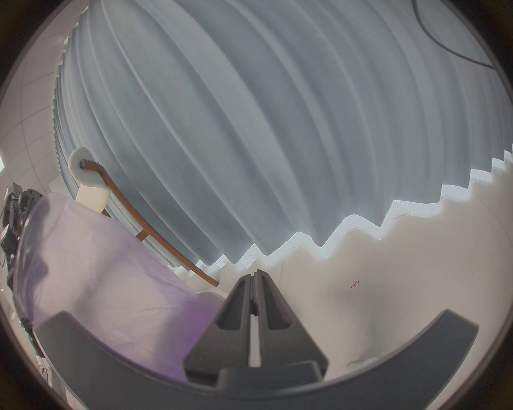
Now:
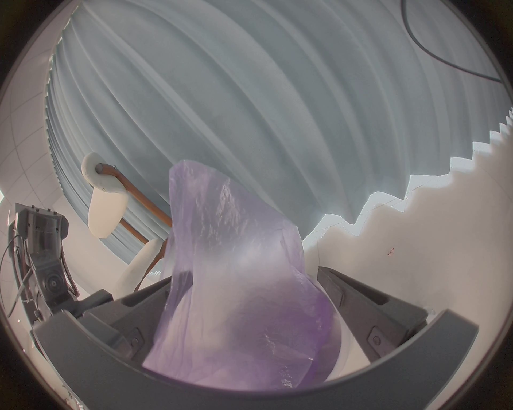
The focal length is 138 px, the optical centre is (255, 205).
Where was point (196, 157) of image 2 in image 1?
[171, 162]
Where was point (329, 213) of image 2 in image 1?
[300, 232]
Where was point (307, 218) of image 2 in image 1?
[274, 234]
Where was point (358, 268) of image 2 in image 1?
[317, 295]
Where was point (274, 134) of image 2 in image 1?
[243, 146]
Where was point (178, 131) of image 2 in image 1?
[158, 136]
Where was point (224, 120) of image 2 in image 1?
[193, 129]
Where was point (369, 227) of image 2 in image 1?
[338, 252]
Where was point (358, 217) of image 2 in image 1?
[328, 240]
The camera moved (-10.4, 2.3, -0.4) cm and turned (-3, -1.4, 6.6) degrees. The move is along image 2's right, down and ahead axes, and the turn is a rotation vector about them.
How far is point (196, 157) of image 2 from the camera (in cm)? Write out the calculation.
In image 1: (171, 162)
Lens distortion: too large to triangulate
Estimated depth ≈ 44.0 cm
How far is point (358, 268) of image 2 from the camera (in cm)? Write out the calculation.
In image 1: (317, 295)
Lens distortion: too large to triangulate
Estimated depth ≈ 33.7 cm
